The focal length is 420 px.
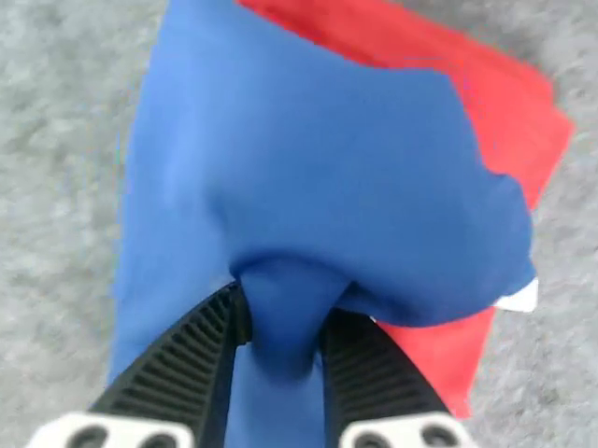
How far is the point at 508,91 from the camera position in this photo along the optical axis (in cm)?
20.6

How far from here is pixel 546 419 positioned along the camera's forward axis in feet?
0.844

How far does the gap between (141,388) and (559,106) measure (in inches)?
9.23

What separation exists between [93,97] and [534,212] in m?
0.234

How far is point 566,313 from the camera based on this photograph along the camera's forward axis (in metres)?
0.244

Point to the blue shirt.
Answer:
(308,187)

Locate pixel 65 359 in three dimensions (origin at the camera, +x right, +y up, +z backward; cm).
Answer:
(-13.0, -7.3, -22.7)

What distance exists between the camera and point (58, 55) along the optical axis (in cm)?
19.7

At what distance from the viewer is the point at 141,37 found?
0.198m

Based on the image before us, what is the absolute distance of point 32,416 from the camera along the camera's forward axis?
23.2cm

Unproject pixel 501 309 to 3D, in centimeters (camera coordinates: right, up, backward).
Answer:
(10.9, -4.8, -24.0)

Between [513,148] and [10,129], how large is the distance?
0.802ft

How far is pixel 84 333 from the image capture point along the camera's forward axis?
0.224 m

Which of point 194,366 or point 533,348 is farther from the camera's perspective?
point 533,348

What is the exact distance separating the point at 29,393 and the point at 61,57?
0.177 meters

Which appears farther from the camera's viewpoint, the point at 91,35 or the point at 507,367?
the point at 507,367

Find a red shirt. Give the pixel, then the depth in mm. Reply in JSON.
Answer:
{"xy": [420, 56], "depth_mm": 202}

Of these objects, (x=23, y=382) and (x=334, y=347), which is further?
(x=23, y=382)

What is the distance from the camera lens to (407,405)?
0.274 ft
